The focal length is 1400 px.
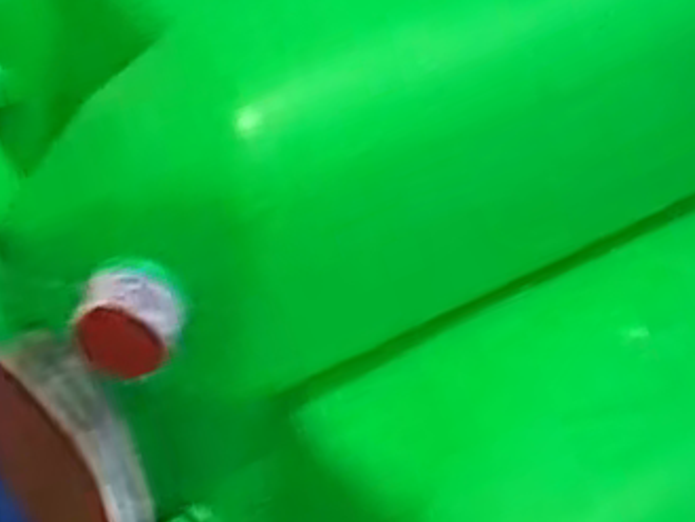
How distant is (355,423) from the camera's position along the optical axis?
2.077 ft

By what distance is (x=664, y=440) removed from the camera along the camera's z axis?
2.172 ft

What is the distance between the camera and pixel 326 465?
628mm

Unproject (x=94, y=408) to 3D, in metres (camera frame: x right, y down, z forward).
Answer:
(-0.116, 0.067, 0.642)

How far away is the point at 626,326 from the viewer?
0.670 meters

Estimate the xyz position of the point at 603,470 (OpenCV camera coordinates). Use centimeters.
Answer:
(11.5, 9.4, 64.8)

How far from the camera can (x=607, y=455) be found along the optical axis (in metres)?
0.651

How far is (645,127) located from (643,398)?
126 millimetres

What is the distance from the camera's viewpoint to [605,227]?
68.0cm

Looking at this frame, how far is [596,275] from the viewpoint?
2.228 feet

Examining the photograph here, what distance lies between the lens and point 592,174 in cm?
67.3

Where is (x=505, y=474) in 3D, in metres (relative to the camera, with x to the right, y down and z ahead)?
(0.070, 0.094, 0.634)

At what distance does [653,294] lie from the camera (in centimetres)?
67.7
